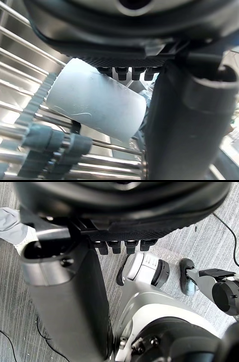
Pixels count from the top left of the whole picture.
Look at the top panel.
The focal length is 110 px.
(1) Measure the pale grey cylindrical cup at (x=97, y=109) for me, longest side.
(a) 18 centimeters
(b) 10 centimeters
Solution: (b)
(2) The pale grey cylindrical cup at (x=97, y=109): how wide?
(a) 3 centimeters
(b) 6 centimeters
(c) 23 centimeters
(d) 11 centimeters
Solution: (b)
